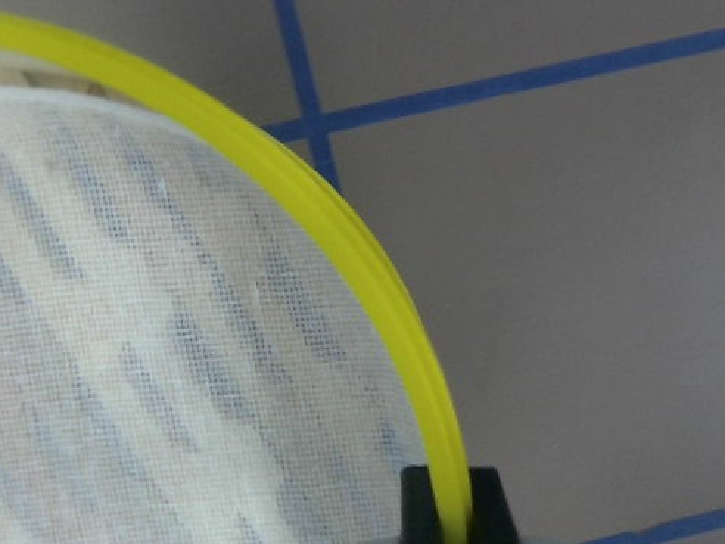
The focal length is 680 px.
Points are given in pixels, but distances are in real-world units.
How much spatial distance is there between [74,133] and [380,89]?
0.650ft

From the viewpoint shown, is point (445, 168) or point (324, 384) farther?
point (445, 168)

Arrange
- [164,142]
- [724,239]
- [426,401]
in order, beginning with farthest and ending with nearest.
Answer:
1. [724,239]
2. [164,142]
3. [426,401]

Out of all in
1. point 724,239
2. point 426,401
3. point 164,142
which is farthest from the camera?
point 724,239

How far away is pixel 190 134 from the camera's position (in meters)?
0.15

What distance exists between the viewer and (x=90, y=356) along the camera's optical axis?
170 millimetres

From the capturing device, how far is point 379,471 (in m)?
0.16

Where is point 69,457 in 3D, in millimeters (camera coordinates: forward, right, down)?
(173, -72, 46)

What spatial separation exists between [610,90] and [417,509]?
26.1 cm

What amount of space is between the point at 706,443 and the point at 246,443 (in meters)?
0.27

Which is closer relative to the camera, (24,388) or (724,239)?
(24,388)

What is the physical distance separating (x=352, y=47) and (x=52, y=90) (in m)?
0.20

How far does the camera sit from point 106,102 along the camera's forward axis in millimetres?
156

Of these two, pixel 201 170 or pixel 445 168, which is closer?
pixel 201 170

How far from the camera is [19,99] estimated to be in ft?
0.52

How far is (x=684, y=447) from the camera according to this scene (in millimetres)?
337

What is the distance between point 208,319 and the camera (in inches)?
6.59

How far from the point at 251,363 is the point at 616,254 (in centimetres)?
22.7

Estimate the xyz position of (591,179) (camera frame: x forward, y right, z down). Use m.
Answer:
(0.331, 0.114, -0.046)

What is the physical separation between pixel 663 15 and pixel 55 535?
0.33 meters

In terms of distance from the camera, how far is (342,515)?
168mm

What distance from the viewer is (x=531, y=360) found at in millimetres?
336

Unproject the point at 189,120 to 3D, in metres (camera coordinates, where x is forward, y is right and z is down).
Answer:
(0.128, -0.032, -0.028)
